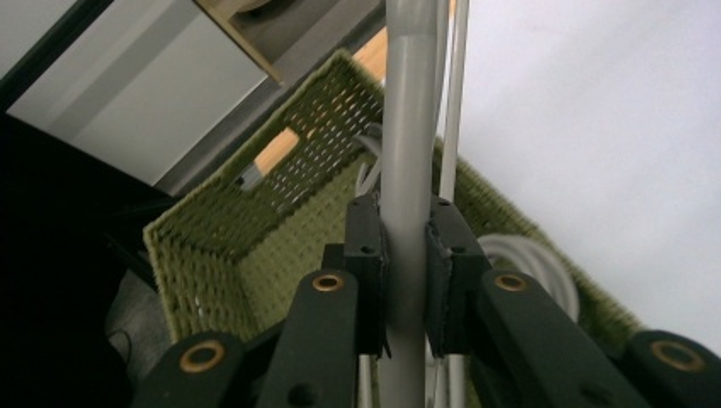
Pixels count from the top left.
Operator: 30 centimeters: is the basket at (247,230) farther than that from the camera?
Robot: yep
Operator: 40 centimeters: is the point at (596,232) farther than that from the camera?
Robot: nope
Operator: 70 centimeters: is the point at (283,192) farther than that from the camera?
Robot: nope
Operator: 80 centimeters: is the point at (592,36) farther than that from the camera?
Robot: nope
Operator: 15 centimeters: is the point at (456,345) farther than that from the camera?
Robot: nope
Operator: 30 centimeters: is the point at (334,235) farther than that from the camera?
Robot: yep
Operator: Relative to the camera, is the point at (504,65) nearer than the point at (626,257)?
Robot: nope
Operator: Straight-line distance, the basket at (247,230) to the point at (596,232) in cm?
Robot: 34.2 centimeters
